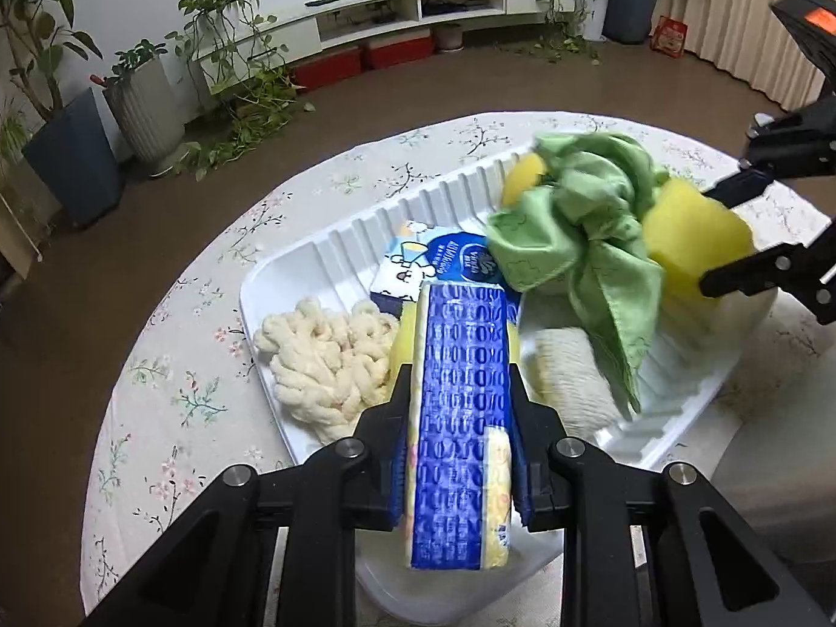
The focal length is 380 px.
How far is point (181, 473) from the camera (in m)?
0.140
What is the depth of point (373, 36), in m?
1.469
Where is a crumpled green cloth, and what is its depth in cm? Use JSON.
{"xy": [585, 210], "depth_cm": 15.3}
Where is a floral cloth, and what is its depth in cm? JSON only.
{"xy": [173, 379], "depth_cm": 17.4}
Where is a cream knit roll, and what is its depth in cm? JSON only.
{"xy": [573, 379], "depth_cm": 15.2}
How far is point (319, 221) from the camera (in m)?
0.251
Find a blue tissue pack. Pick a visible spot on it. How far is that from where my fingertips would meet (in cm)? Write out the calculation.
Where the fingertips would meet: at (454, 379), depth ≈ 13.1 cm
Blue tissue pack: at (458, 416), depth ≈ 8.6 cm
Forward = object depth − fingertip depth = 8.6 − 13.1 = -4.5 cm
Right of the fingertips ≈ 0.1 cm
Down from the fingertips ≈ -0.2 cm
Total distance = √(forward² + right² + down²) = √((-4.5)² + 0.1² + (-0.2)²) = 4.5 cm
